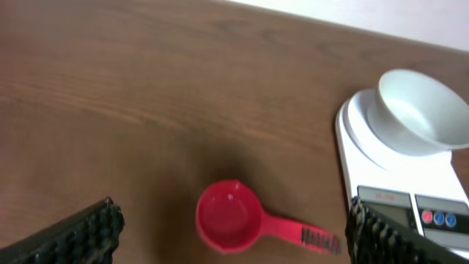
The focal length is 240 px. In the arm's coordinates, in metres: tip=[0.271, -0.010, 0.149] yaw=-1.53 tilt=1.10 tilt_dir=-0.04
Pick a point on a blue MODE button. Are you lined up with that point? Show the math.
Blue MODE button: at (450, 216)
Going straight down, the gripper lands: below the image
Offset right in the image ≈ 0.272 m
Offset up in the image ≈ 0.056 m
Image right, in the arm's axes = (cos(yaw), sin(yaw)) = (cos(-1.53), sin(-1.53)) = (0.041, -0.999)
Image up, in the arm's axes = (-sin(yaw), cos(yaw)) = (0.999, 0.041)
Move = offset right × image right + offset up × image up = 0.272 × (0.041, -0.999) + 0.056 × (0.999, 0.041) = (0.067, -0.269) m
Target = tip + move = (0.271, -0.010) + (0.067, -0.269) = (0.338, -0.279) m
Length of the move = √(0.067² + (-0.269)²) = 0.277 m
Lined up (within 0.02 m)? 0.277 ≥ 0.02, so no
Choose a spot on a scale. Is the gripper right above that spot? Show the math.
Scale: at (407, 185)
Going straight down, the gripper lands: below the image
Offset right in the image ≈ 0.229 m
Offset up in the image ≈ 0.088 m
Image right, in the arm's axes = (cos(yaw), sin(yaw)) = (cos(-1.53), sin(-1.53)) = (0.041, -0.999)
Image up, in the arm's axes = (-sin(yaw), cos(yaw)) = (0.999, 0.041)
Move = offset right × image right + offset up × image up = 0.229 × (0.041, -0.999) + 0.088 × (0.999, 0.041) = (0.097, -0.225) m
Target = tip + move = (0.271, -0.010) + (0.097, -0.225) = (0.368, -0.235) m
Length of the move = √(0.097² + (-0.225)²) = 0.245 m
Lined up (within 0.02 m)? 0.245 ≥ 0.02, so no
